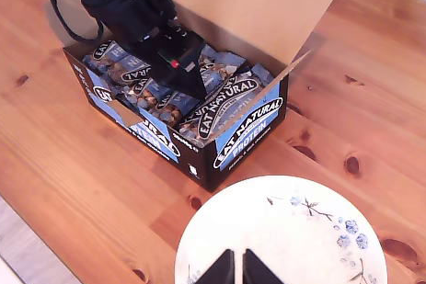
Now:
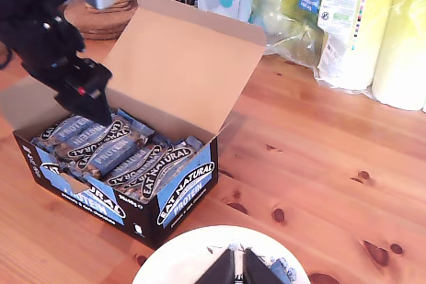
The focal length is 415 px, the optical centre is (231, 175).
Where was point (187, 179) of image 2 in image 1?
[250, 118]
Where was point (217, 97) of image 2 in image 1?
[294, 18]
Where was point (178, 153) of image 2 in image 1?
[241, 85]
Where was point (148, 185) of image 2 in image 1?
[206, 122]
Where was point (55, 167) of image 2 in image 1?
[107, 93]
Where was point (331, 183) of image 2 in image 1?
[421, 130]
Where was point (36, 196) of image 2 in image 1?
[90, 119]
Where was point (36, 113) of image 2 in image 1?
[87, 27]
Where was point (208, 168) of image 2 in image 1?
[275, 105]
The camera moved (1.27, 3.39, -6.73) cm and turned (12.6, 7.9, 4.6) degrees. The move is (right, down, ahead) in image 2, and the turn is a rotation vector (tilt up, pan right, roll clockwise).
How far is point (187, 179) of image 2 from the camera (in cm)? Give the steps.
In image 1: (250, 118)
Lens distortion: small
Corrected for the turn = (250, 118) rotated by (-12.6, -7.9, -4.6) degrees = (192, 211)
Disparity in y = 211 - 179 = 32 px
Pixels from centre = 211 - 175 = 36 px
Depth = (focal length · move down - pixels from centre · move ahead) / disparity = (415 · 3.39 - 36 · (-6.73)) / 32 = (1406.85 - (-242.28)) / 32 = 1649.13 / 32 = 51.5 cm
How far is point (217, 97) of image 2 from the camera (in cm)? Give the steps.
In image 1: (294, 18)
Lens distortion: small
Corrected for the turn = (294, 18) rotated by (-12.6, -7.9, -4.6) degrees = (226, 115)
Disparity in y = 115 - 97 = 18 px
Pixels from centre = 115 - 175 = -60 px
Depth = (focal length · move down - pixels from centre · move ahead) / disparity = (415 · 3.39 - (-60) · (-6.73)) / 18 = (1406.85 - 403.8) / 18 = 1003.05 / 18 = 55.7 cm
